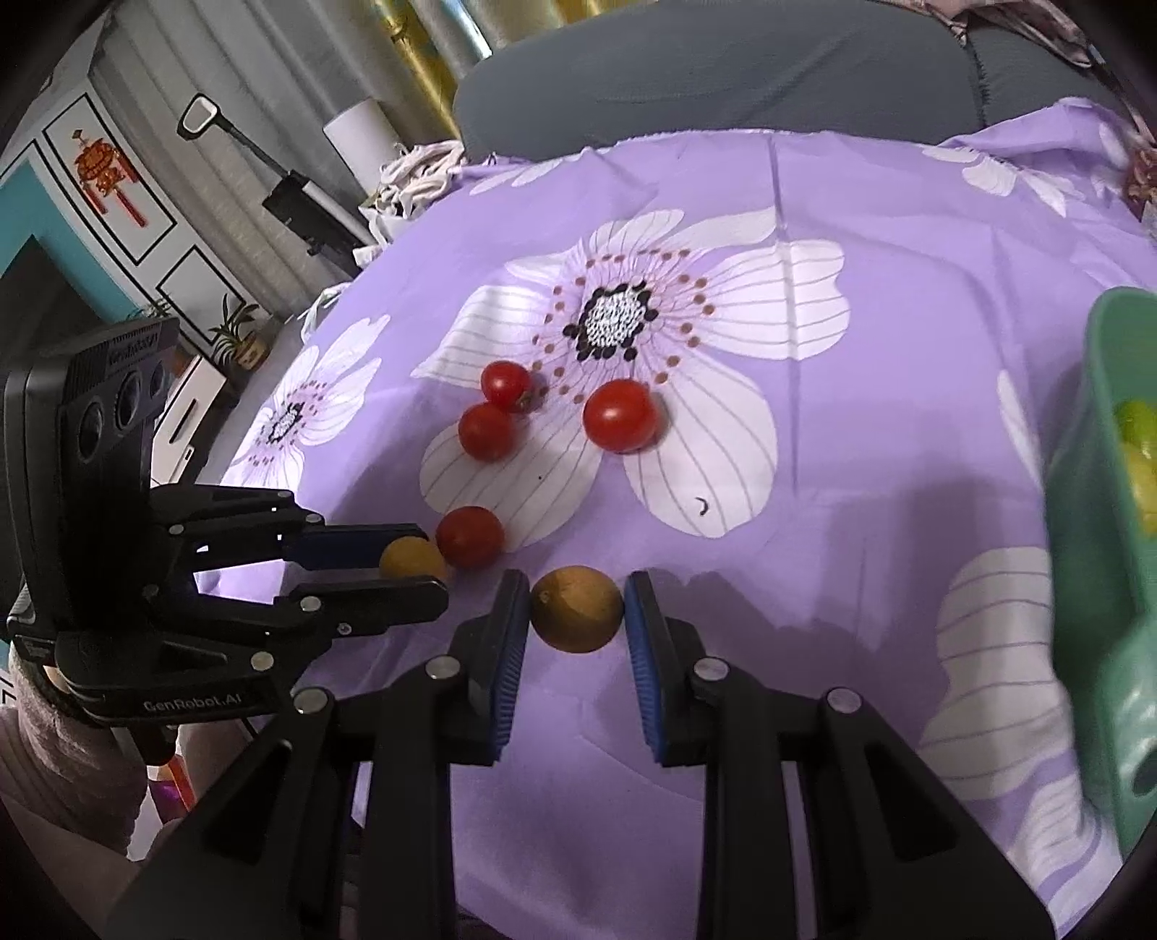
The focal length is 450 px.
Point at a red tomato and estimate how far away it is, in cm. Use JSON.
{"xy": [620, 416], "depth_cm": 17.8}
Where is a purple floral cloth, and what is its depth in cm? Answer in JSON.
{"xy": [853, 327], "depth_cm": 15.9}
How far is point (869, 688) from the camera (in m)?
0.10
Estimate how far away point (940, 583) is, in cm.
9.5
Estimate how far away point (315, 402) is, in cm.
33.5
